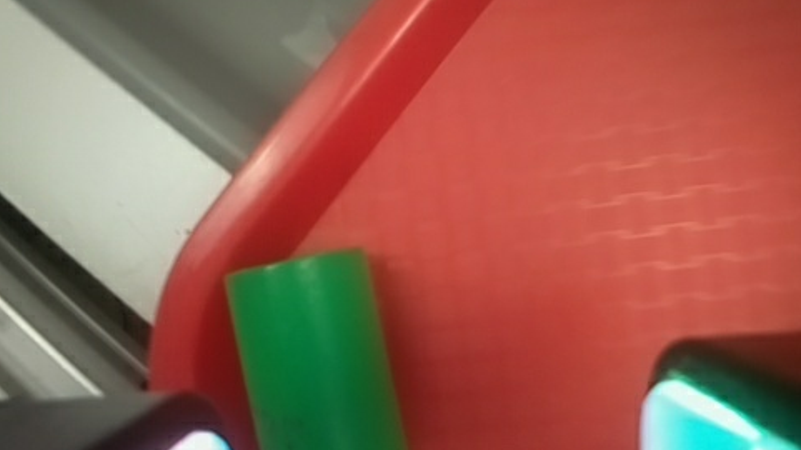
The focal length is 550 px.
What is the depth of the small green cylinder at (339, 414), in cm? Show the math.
Physical size ≈ 2.9 cm
Edge pixels: (256, 432), (395, 403)
Apparent size = √((395 − 256)² + (432 − 403)²) = 142 px
Depth = focal length × physical size / apparent size = 550 × 2.9 / 142 = 11.2 cm
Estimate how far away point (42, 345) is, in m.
0.14
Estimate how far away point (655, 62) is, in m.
0.14
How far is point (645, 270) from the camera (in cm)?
13.6
